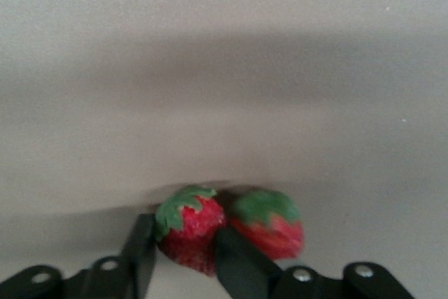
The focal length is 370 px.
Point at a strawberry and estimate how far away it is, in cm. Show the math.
Pixel: (189, 218)
Endpoints: (180, 263), (198, 186)
Apparent size = √((198 − 180)² + (263 − 186)²) = 79 px
True size ≈ 3.1 cm
Distance = focal length × true size / apparent size = 370 × 3.1 / 79 = 14.5 cm
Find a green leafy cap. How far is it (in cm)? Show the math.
Pixel: (168, 216)
Endpoints: (155, 233), (200, 187)
Apparent size = √((200 − 155)² + (233 − 187)²) = 64 px
True size ≈ 2.6 cm
Distance = focal length × true size / apparent size = 370 × 2.6 / 64 = 15.0 cm
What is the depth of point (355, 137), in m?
0.165
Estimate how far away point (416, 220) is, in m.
0.180
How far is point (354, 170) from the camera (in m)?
0.169
